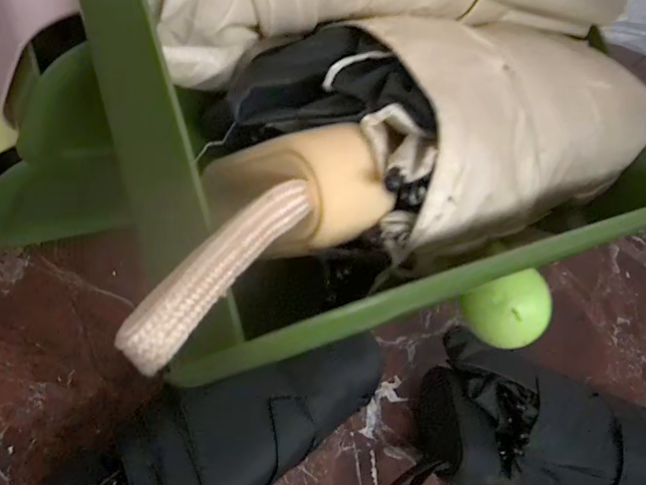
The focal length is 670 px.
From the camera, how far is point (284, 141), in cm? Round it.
15 cm
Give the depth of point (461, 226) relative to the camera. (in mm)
170 mm
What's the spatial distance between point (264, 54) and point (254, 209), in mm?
62 mm
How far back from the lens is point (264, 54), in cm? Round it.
18 cm
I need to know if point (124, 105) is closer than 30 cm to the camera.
yes
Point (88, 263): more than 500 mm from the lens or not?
no
